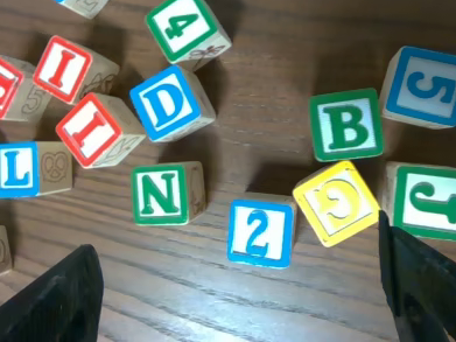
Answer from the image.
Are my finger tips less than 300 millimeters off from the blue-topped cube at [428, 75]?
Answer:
Yes
